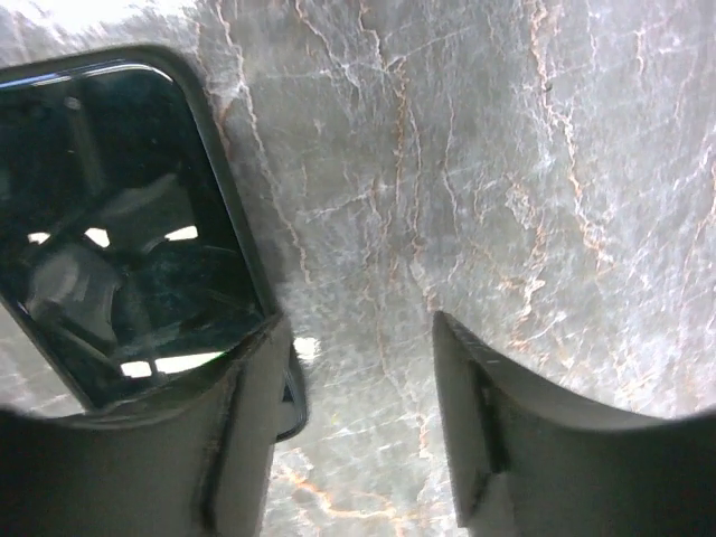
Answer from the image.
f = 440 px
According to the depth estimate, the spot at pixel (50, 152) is 4.5 in from the camera.
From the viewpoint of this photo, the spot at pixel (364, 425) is 8.2 in away.
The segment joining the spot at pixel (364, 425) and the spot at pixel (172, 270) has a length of 4.6 in.
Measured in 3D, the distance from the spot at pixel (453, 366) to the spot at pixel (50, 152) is 4.8 in.
